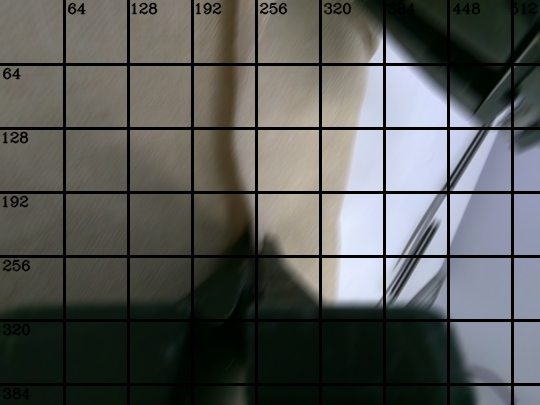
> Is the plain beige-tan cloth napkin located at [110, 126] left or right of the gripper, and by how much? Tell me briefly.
3.8 cm to the left.
